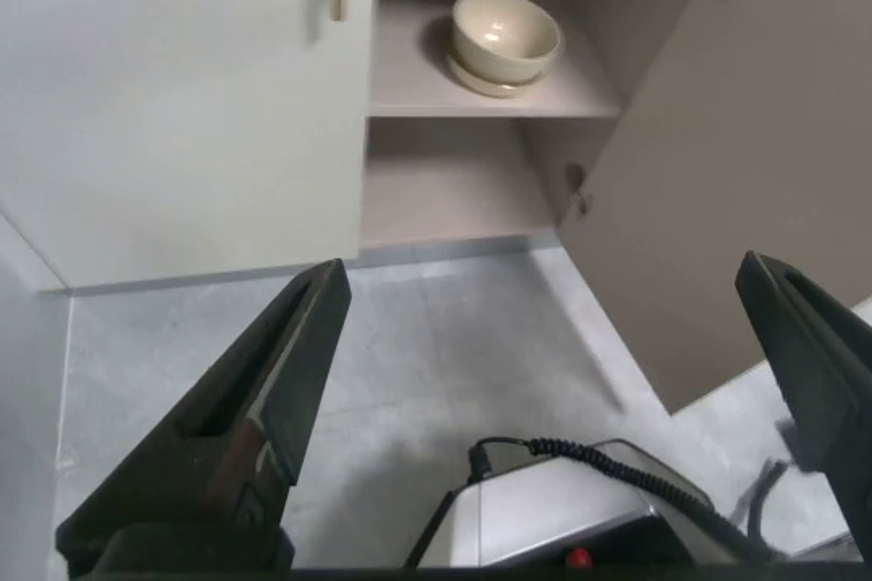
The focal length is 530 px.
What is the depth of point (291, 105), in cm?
57.8
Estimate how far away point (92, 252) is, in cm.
68.3
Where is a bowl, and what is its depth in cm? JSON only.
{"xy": [506, 31], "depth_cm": 74.0}
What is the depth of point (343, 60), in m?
0.549
